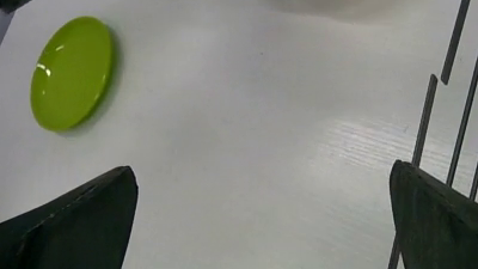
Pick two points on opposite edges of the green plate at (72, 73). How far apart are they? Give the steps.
Physical size ≈ 15.1 cm
Edge pixels: (42, 127), (103, 23)
Apparent size = √((103 - 42)² + (127 - 23)²) = 121 px
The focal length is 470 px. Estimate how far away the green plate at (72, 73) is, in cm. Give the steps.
Depth = focal length × physical size / apparent size = 470 × 15.1 / 121 = 58.7 cm
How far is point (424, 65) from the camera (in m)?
0.372
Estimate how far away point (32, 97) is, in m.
0.608
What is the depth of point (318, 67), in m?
0.422
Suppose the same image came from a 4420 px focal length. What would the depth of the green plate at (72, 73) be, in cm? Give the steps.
Depth = focal length × physical size / apparent size = 4420 × 15.1 / 121 = 551.6 cm
